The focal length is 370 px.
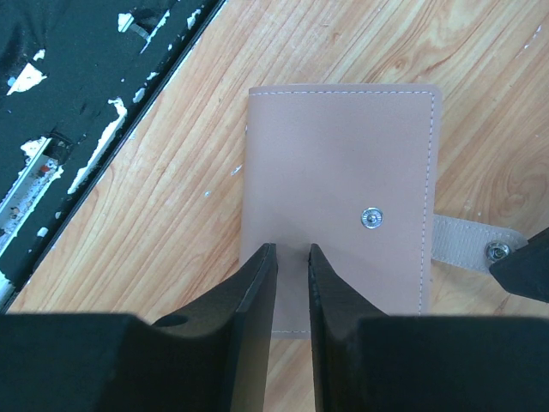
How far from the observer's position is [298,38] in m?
0.156

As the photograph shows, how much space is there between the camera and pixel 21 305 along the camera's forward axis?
0.553ft

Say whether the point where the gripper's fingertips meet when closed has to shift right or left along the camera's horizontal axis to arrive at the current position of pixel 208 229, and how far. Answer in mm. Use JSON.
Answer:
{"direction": "left", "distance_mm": 36}

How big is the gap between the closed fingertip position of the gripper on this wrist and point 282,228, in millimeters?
10

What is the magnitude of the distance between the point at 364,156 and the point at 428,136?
0.086 ft

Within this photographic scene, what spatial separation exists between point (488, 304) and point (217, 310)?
168 millimetres

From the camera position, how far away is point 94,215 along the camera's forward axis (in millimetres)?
163

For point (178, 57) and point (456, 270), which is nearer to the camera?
point (178, 57)

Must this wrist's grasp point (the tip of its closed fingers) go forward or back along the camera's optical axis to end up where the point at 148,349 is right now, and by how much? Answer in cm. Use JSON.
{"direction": "back", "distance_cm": 10.8}

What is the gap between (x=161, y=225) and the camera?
0.167 meters

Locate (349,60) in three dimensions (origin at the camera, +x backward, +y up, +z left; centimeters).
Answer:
(-15.9, 6.4, -3.3)

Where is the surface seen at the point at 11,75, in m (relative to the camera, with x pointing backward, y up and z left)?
(-0.151, 0.051, 0.101)

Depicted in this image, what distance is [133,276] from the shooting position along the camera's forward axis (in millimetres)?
170

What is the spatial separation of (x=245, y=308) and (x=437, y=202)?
0.420 feet

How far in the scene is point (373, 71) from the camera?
0.161 metres

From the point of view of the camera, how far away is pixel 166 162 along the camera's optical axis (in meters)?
0.161

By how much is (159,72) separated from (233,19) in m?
0.038

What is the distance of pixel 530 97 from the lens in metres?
0.168

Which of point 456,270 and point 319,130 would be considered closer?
point 319,130

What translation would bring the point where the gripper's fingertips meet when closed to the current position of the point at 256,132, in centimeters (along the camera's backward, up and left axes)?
(-0.4, 4.9, 1.4)

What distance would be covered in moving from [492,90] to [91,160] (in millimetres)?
184

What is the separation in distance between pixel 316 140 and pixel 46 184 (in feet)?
0.372

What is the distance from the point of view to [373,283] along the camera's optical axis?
149mm

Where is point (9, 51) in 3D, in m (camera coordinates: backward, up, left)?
(-0.149, 0.059, 0.101)

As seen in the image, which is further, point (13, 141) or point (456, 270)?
point (456, 270)
